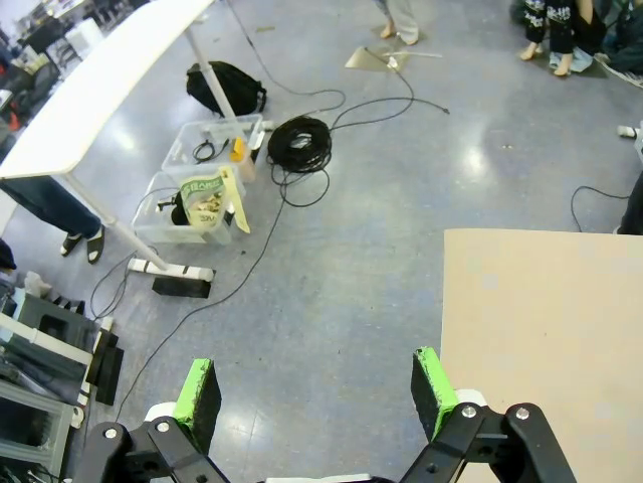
What is the distance between the camera and the black bag near (225, 89)? Tell me briefly.
Roughly 6.9 ft.

From where this photo was taken, how far away is point (276, 38)? Tell me briefly.
9.3 ft.

am i right that point (24, 437) is further from camera than point (581, 98)
No.

Checking: how far is the black bag near (225, 89) from point (143, 287)? Answer in a sentence.
They're about 4.3 ft apart.

